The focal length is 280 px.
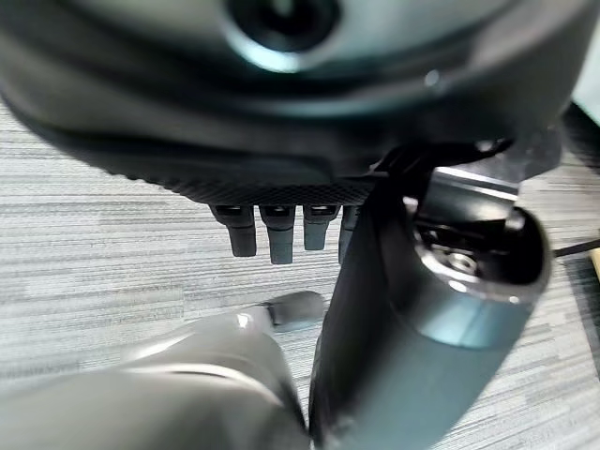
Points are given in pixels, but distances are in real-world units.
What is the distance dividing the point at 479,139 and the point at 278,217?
8.1 cm

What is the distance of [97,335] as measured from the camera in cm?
49.4

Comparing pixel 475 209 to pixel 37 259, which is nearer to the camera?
pixel 475 209

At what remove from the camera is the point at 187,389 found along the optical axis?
0.385 feet

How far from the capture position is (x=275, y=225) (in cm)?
13.1

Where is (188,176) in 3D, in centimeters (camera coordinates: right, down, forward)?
(-2.9, -1.4, 6.6)

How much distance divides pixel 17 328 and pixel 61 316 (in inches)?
2.65

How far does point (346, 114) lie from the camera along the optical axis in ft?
0.164

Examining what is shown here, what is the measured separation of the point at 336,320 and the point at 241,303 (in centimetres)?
51.6

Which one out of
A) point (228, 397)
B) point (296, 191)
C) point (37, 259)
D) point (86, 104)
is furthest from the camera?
point (37, 259)

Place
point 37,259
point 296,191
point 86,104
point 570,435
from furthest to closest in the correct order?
1. point 570,435
2. point 37,259
3. point 296,191
4. point 86,104

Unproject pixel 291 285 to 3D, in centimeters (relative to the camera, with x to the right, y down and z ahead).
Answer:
(-4.7, 10.2, 58.6)

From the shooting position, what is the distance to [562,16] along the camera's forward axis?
3.9 centimetres

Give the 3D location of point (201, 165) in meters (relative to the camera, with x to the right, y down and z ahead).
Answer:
(-0.025, -0.015, 0.062)

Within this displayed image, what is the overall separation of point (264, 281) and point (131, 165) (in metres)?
0.524

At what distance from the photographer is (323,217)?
0.116m

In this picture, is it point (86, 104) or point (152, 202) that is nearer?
point (86, 104)

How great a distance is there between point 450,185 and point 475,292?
0.065ft

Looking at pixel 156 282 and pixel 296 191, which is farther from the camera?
pixel 156 282

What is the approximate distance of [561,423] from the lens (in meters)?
0.712

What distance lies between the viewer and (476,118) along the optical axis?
0.050m

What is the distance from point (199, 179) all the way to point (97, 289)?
1.879 ft

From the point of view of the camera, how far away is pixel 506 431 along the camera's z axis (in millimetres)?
664
